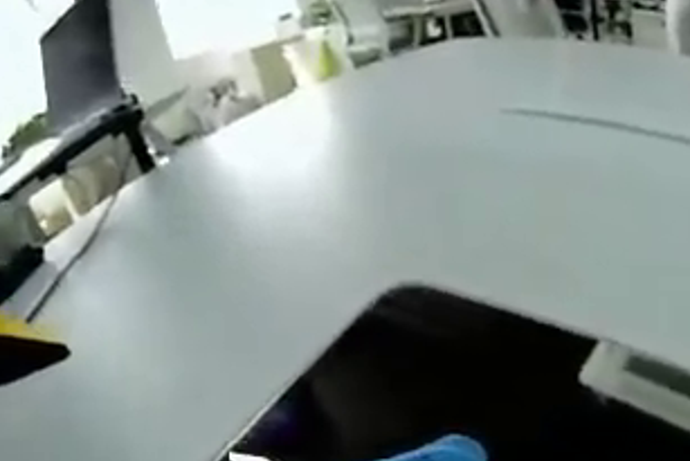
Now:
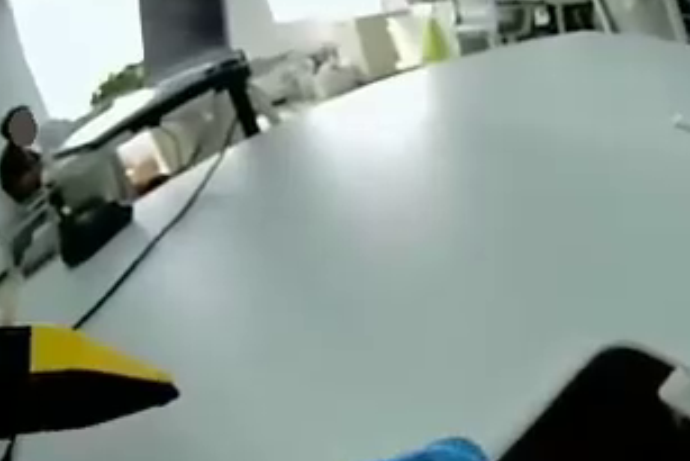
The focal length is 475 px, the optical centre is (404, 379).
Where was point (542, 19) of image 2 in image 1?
[435, 30]
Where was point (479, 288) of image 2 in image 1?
[312, 266]
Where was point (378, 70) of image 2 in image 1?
[272, 97]
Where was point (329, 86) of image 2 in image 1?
[227, 118]
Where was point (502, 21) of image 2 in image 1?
[393, 37]
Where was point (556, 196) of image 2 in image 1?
[387, 186]
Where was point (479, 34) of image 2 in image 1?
[372, 53]
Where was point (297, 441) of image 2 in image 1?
[171, 397]
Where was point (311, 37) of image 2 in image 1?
[209, 71]
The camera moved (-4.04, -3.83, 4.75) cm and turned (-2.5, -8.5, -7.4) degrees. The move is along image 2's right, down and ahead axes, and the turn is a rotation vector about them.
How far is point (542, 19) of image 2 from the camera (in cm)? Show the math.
Match in image 1: (435, 30)
Lens distortion: too large to triangulate
Estimated depth ≈ 298.4 cm
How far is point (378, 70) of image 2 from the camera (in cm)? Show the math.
Match in image 1: (272, 97)
Lens distortion: too large to triangulate
Estimated depth ≈ 379.6 cm
